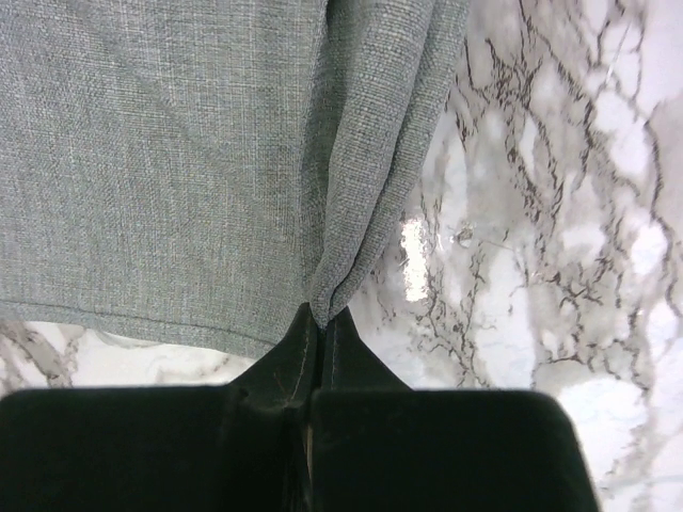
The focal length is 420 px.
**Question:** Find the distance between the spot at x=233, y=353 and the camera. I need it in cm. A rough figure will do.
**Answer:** 18cm

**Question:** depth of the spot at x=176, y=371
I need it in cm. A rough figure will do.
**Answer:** 19cm

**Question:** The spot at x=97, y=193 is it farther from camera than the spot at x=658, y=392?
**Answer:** No

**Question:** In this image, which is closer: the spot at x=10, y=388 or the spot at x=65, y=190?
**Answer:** The spot at x=65, y=190

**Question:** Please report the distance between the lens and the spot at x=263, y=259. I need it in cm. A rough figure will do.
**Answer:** 16cm

